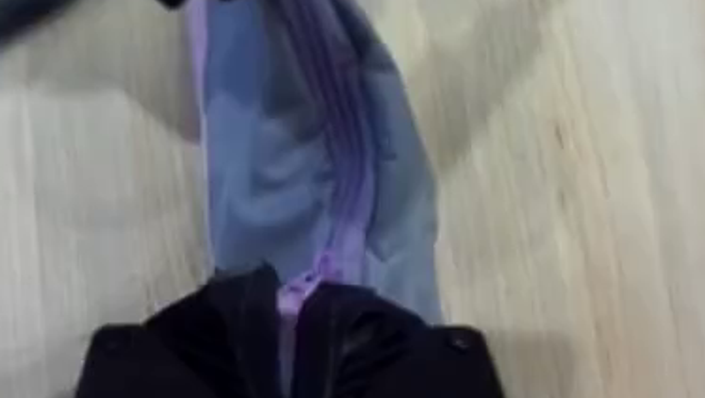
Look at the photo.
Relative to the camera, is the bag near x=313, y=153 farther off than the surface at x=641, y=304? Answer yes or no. no
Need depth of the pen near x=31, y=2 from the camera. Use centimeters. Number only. 30.7
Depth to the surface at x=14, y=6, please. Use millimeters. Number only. 304
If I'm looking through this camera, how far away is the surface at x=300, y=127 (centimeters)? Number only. 22.7
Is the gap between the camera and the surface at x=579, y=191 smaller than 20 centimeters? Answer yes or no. no
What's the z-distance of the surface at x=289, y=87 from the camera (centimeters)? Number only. 22.6
